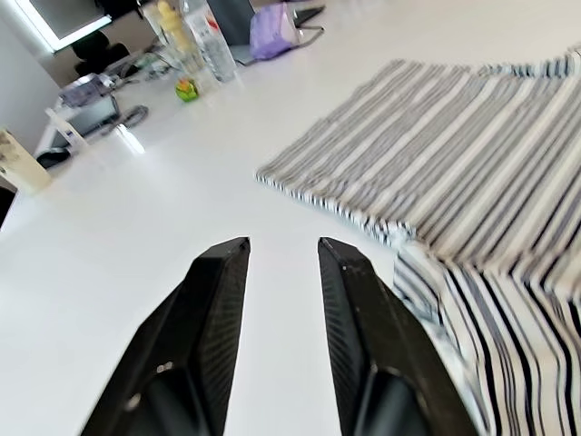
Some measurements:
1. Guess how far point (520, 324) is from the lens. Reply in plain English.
The range from the camera to point (520, 324) is 6.9 inches.
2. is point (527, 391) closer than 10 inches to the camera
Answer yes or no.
Yes.
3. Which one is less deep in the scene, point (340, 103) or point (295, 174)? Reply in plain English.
Looking at point (340, 103) and point (295, 174), what sits nearer the lens is point (295, 174).
